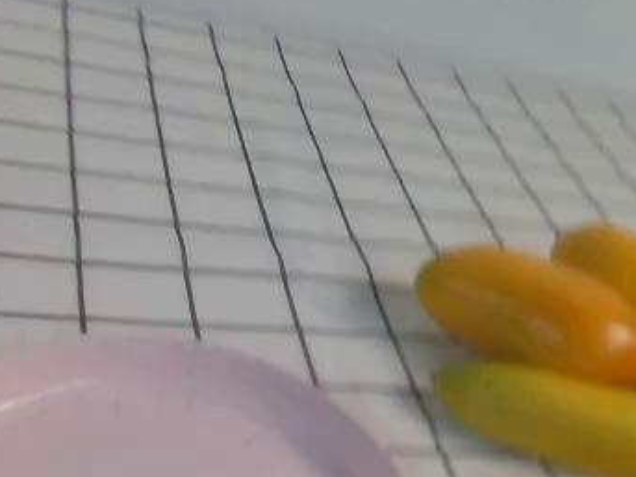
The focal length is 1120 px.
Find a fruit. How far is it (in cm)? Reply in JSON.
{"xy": [523, 309], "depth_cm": 51.3}
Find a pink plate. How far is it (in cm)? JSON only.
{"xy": [99, 468], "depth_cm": 41.0}
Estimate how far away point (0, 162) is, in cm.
55.9
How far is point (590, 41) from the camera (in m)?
0.901
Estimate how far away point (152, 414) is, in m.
0.440
